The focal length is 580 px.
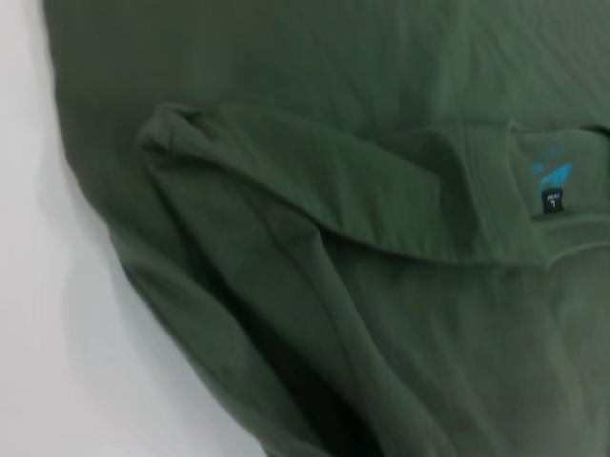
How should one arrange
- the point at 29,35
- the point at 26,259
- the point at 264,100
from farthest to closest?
the point at 264,100
the point at 29,35
the point at 26,259

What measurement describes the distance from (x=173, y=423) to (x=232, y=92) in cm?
14.9

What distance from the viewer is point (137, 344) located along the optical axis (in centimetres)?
21.2

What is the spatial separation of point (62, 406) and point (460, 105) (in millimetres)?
266

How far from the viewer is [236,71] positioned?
0.913 ft

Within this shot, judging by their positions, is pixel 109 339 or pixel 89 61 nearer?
pixel 109 339

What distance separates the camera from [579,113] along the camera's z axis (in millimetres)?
398

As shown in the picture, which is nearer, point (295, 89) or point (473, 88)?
point (295, 89)

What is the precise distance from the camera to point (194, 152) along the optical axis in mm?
243

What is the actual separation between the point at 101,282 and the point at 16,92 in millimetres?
81

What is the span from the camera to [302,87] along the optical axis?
29.5 cm

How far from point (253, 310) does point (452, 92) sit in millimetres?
192

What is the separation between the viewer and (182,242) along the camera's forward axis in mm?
236

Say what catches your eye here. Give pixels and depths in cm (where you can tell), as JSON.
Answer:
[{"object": "shirt", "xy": [335, 285]}, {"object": "tag", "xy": [553, 201], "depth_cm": 35.8}]

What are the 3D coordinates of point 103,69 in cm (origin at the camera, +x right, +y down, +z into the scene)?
(-8.2, -6.8, 24.6)

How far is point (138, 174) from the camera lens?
0.236m

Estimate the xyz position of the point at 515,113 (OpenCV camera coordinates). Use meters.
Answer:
(0.135, -0.074, 0.366)

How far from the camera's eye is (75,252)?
0.214 m
